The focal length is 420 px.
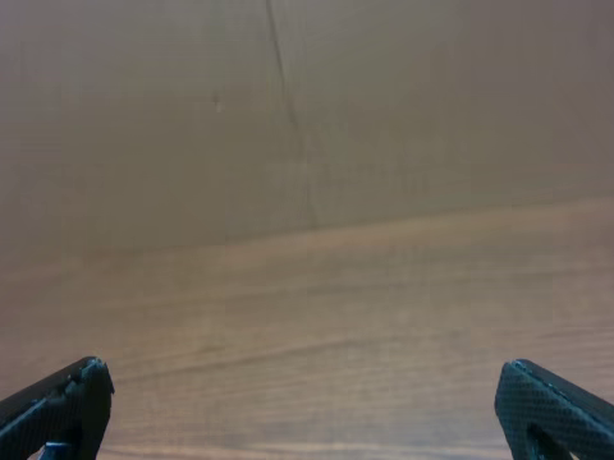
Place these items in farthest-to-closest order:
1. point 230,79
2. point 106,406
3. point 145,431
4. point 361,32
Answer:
point 230,79 > point 361,32 > point 145,431 > point 106,406

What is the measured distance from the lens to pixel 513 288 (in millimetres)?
460

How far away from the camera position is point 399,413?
0.351 m

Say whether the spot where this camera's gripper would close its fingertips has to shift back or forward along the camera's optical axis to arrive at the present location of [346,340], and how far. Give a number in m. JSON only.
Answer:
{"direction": "forward", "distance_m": 0.347}

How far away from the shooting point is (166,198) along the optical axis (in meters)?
0.670

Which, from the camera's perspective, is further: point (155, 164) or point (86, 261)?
point (86, 261)

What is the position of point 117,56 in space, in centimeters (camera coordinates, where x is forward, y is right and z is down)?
(56.5, -26.2, -23.9)

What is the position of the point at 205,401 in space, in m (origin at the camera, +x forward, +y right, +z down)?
(0.405, -0.100, 0.168)

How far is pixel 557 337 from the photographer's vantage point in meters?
0.388

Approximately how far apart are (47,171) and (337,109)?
1.567 ft

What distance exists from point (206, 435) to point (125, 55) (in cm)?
49.2

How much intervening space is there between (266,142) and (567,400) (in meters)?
0.568

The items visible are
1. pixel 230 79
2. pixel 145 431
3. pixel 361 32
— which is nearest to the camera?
pixel 145 431

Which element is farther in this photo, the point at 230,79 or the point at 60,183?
the point at 60,183

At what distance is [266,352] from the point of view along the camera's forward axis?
1.474 feet

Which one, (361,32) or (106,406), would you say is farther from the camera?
(361,32)

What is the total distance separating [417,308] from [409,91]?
288mm

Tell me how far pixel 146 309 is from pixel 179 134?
257 millimetres

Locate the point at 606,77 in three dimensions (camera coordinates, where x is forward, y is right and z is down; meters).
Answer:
(0.521, 0.379, -0.193)

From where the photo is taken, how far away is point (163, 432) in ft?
1.254

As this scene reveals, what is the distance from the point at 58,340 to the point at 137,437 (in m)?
0.242

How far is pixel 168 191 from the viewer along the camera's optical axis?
663 mm

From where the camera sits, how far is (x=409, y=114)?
56.8 cm

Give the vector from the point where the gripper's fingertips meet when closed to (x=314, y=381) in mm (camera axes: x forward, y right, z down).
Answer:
(306, 8, 112)

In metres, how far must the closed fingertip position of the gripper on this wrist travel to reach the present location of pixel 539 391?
0.048

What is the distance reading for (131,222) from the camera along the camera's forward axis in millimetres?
702

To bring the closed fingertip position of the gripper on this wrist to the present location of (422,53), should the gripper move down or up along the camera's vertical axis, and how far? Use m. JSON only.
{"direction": "up", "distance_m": 0.261}
